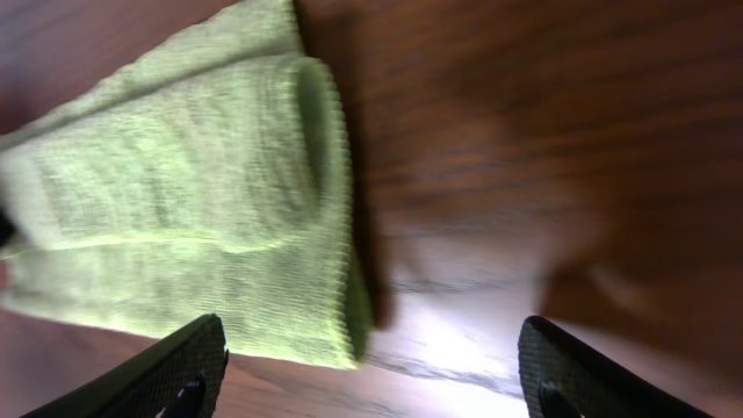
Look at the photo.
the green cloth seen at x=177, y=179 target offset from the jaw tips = 7.6 centimeters to the left, 2.0 centimeters up, 6.7 centimeters forward
